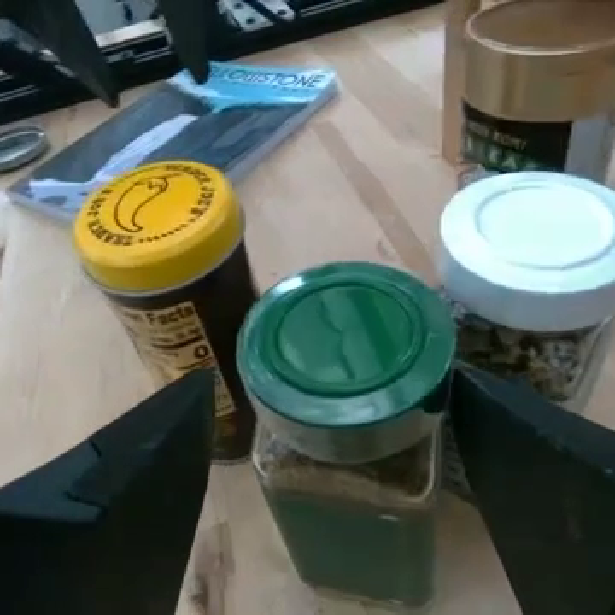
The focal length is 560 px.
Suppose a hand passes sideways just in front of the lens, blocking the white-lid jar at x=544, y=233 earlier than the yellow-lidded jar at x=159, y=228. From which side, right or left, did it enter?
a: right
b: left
a
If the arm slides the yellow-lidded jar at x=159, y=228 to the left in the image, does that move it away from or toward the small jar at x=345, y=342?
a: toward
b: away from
b
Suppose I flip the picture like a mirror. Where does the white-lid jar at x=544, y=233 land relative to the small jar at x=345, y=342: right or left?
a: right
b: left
b
